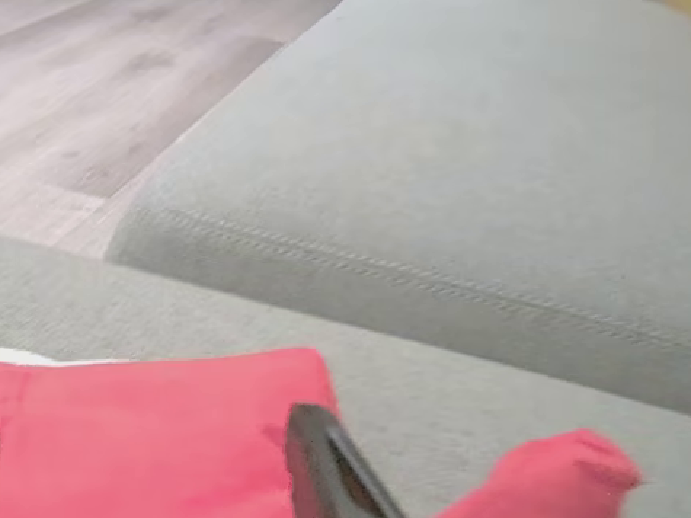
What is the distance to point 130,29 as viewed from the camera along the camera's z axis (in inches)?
84.03

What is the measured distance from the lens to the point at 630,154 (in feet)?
2.05

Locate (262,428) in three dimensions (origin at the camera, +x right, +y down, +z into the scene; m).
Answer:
(-0.021, 0.046, 0.196)

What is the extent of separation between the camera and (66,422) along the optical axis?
19.4 cm

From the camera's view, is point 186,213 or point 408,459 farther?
point 186,213

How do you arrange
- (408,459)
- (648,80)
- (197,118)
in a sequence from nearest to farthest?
(408,459), (648,80), (197,118)

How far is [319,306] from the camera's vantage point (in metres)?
0.47

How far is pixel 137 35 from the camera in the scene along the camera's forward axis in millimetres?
2090

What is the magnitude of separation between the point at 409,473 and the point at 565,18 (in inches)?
36.36

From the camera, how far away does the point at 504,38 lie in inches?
34.98

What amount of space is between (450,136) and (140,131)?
1.02 meters

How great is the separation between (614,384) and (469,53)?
1.454 feet

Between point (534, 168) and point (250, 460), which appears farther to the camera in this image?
point (534, 168)

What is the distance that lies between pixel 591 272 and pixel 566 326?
0.04 meters

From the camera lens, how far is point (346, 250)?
48.5 centimetres

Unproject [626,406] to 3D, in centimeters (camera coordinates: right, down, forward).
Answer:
(11.3, 6.3, 33.4)

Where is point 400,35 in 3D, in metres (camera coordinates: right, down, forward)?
(0.051, -0.237, 0.865)

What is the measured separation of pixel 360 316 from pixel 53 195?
0.87 meters

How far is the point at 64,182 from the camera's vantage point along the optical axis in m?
1.23

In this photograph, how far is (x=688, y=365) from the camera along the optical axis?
18.35 inches

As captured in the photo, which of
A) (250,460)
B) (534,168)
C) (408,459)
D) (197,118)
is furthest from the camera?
(197,118)

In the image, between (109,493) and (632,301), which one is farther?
(632,301)

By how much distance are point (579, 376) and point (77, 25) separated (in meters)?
2.04
